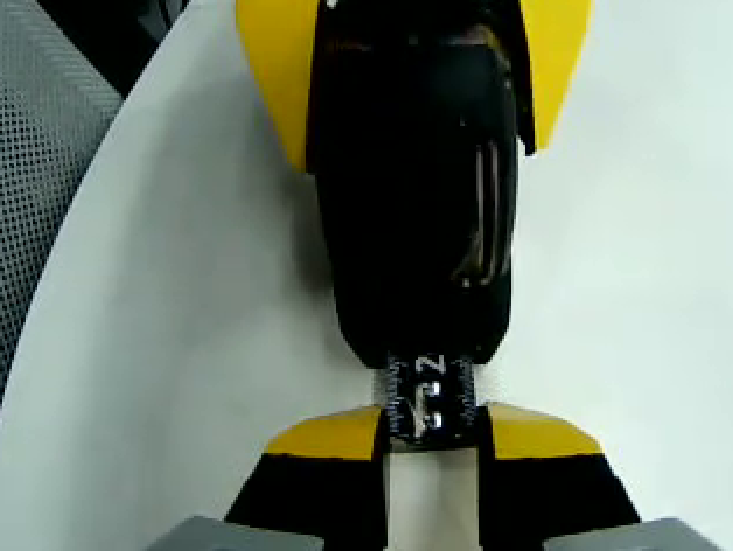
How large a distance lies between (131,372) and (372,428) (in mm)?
93

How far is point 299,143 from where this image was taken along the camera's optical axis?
12.5cm

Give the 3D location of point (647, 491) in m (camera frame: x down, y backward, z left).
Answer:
(0.063, -0.111, -0.073)

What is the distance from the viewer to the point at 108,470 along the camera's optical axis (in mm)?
134

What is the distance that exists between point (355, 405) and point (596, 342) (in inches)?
2.86

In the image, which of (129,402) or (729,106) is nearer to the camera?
(129,402)

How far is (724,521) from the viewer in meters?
0.100

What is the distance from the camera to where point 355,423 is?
104 mm

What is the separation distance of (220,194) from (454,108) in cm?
12.2

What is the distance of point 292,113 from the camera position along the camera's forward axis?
119 millimetres

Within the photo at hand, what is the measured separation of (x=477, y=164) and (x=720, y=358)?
4.18 inches

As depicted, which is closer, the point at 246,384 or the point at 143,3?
the point at 246,384

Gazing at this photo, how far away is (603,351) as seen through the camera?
0.443 ft

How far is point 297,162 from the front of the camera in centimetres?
12.8

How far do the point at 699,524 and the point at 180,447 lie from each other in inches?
5.84

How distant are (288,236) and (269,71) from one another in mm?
70

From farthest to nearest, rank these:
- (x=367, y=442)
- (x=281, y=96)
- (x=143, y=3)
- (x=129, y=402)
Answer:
(x=143, y=3) > (x=129, y=402) > (x=281, y=96) > (x=367, y=442)

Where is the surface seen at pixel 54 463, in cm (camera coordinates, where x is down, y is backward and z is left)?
(6.8, -13.5, 10.5)

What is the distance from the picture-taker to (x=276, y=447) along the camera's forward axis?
0.093m

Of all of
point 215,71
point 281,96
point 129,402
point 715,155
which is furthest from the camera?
point 215,71

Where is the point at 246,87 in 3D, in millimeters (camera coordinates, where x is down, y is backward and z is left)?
(-89, -223, 60)

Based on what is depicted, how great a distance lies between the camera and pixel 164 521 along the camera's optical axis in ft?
0.409

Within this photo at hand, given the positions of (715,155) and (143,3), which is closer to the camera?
(715,155)
